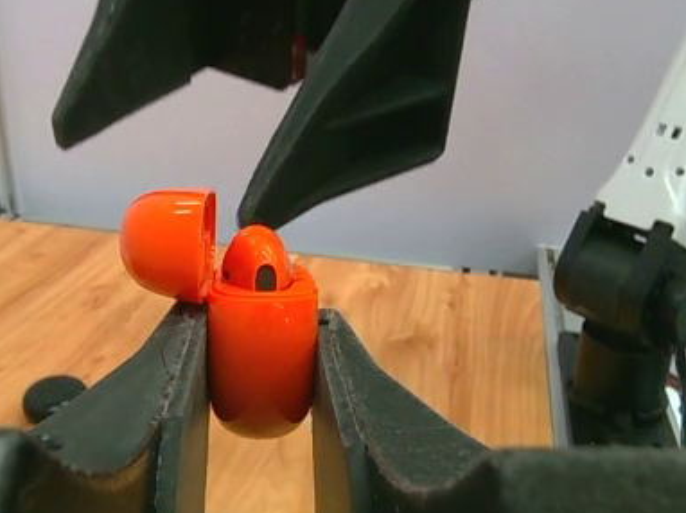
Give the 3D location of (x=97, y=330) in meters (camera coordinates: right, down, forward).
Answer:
(-0.228, 0.069, 0.633)

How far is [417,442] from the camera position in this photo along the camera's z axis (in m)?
0.077

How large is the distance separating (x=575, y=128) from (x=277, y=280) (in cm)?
73.3

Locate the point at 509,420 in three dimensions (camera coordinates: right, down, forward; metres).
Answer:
(0.122, 0.122, 0.542)

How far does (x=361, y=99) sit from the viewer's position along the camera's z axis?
0.200 metres

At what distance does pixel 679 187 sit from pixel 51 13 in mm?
752

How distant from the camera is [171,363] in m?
0.102

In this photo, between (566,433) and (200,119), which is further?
(200,119)

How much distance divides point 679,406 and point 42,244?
2.213 feet

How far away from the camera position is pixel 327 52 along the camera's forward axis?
18.7 cm

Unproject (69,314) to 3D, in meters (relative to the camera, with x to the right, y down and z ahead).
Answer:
(-0.266, 0.057, 0.660)

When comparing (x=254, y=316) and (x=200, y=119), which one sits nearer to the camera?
(x=254, y=316)

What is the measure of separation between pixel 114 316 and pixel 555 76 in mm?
526

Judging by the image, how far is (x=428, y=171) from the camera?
33.10 inches

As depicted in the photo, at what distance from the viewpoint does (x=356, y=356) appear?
0.110 m

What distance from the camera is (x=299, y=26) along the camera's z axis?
24.4 cm

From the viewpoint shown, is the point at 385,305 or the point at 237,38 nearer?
the point at 237,38

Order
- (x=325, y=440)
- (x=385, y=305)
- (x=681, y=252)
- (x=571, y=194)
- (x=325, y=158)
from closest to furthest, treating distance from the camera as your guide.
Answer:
(x=325, y=440) → (x=325, y=158) → (x=681, y=252) → (x=385, y=305) → (x=571, y=194)

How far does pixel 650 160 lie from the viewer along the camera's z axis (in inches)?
18.95

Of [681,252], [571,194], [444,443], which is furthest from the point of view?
[571,194]

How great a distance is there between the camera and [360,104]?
0.200 metres

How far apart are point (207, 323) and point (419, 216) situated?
754 millimetres

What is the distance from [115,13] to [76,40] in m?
0.722
